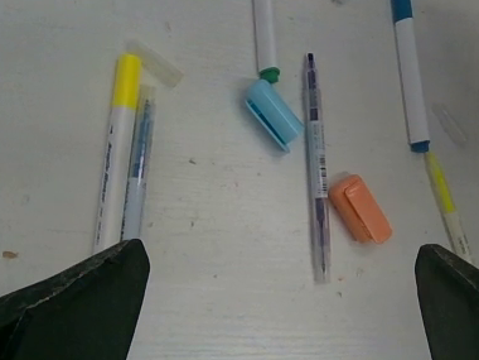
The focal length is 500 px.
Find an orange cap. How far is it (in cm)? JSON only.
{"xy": [361, 212], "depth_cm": 30.6}
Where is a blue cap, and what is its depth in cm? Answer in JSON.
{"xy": [262, 101], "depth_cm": 28.8}
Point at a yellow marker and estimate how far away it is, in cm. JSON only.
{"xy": [441, 192], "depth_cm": 34.2}
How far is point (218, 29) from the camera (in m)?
0.30
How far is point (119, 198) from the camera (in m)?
0.27
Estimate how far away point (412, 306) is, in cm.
33.0
